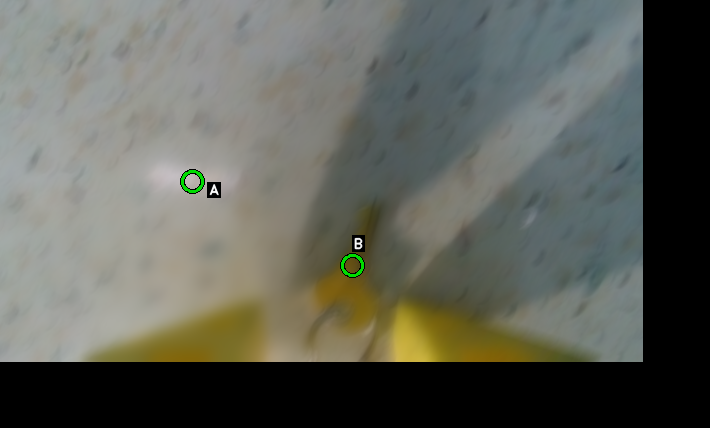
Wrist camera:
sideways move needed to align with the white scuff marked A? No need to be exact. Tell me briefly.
1 inch left, roughly.
